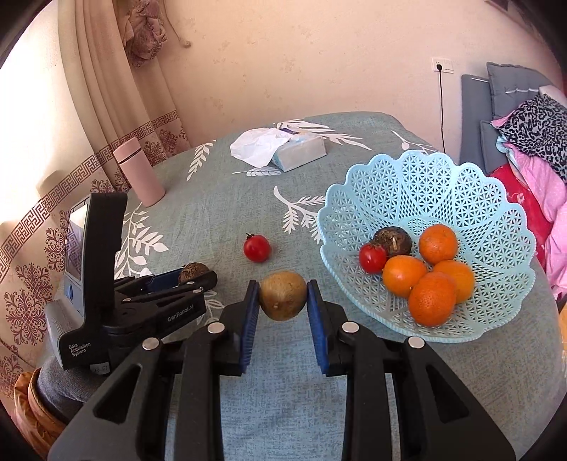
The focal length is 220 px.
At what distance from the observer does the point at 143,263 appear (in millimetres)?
292

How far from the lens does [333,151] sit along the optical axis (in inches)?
15.27

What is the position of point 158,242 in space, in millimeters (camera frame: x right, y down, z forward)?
(-202, 16, 321)

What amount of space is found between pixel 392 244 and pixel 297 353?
125mm

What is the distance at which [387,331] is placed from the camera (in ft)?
0.486

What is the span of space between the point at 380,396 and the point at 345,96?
3.953 ft

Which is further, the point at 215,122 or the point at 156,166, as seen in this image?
the point at 215,122

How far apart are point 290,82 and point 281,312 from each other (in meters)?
1.119

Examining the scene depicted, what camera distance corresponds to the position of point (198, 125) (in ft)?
3.377

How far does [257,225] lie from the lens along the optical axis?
28.9cm

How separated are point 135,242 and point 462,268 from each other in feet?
1.533

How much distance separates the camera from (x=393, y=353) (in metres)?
0.064

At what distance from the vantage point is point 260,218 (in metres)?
0.298

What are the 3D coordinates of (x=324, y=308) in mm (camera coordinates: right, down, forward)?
(19, 33, 90)

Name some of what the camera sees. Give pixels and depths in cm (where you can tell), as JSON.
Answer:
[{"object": "beige curtain", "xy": [117, 106], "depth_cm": 54.1}, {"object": "dull olive-brown round fruit", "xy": [282, 295], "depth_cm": 10.7}, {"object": "light blue lattice plastic basket", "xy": [496, 227]}]

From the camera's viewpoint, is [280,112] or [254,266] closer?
[254,266]

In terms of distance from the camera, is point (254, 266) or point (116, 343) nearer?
point (116, 343)

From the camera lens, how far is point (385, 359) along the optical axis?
0.061 metres
